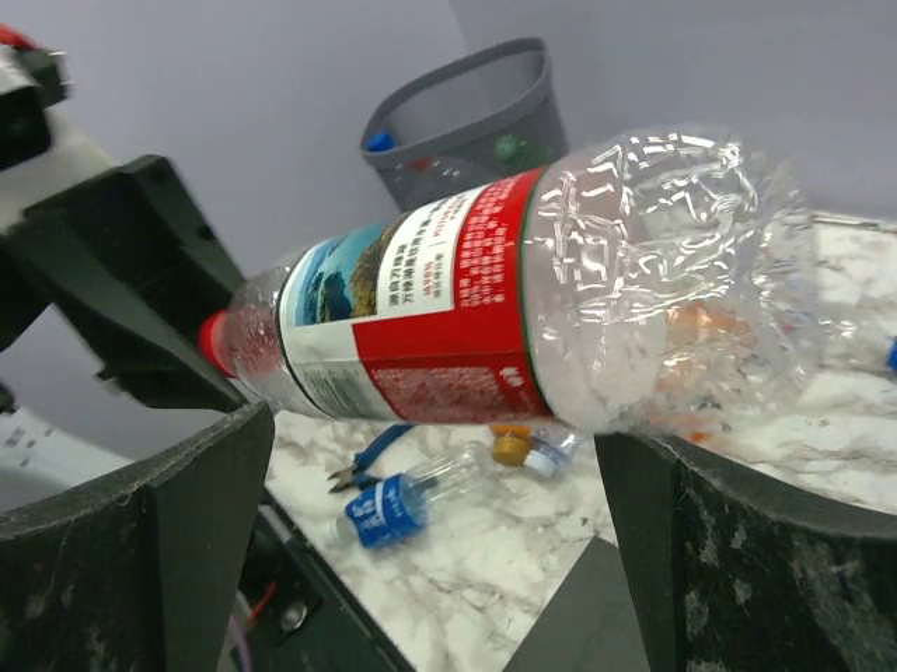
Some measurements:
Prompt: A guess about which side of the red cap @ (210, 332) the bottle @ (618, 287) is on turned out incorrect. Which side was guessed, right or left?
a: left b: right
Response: a: left

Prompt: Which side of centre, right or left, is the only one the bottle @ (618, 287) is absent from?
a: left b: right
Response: a: left

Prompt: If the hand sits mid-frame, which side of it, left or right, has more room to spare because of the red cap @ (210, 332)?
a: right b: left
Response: a: right

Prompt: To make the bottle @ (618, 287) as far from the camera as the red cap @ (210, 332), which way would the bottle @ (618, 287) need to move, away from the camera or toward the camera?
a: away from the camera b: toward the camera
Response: a: away from the camera

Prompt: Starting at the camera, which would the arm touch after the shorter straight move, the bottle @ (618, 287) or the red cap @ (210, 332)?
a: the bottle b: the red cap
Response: a: the bottle

